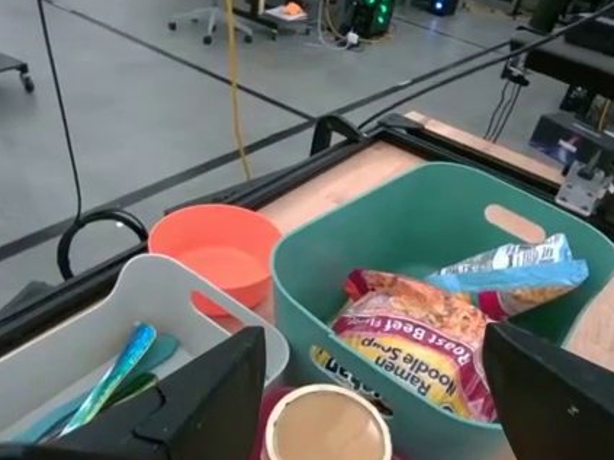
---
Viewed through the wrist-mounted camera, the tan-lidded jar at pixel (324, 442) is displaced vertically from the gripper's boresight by 4.0 in down.
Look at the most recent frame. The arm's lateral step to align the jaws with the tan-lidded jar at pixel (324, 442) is 0.5 in to the left.
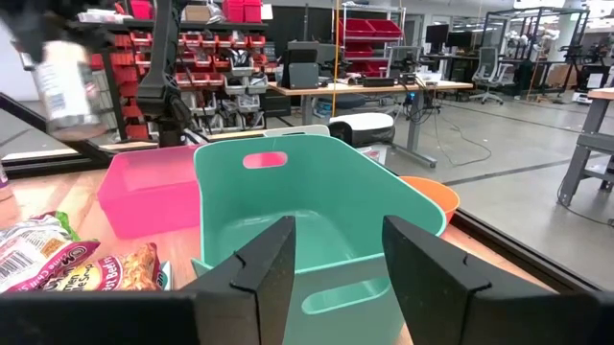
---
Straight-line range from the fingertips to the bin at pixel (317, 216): 13.4 in.
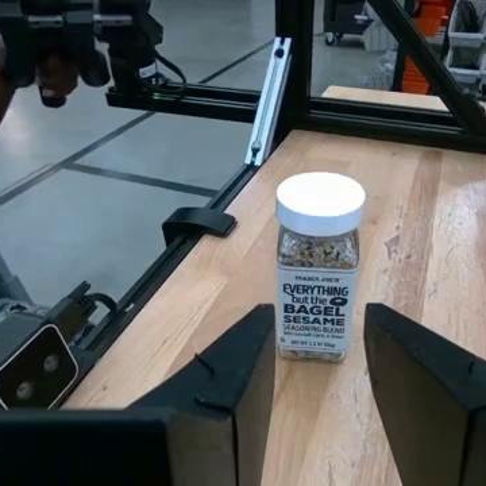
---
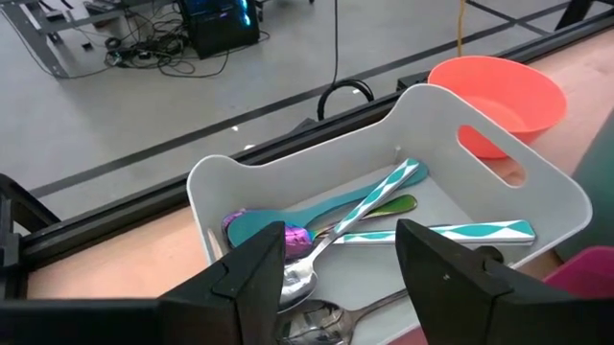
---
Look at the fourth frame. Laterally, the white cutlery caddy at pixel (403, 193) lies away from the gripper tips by 2.8 in to the right.
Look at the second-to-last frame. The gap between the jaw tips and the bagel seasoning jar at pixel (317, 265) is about 4.5 in.
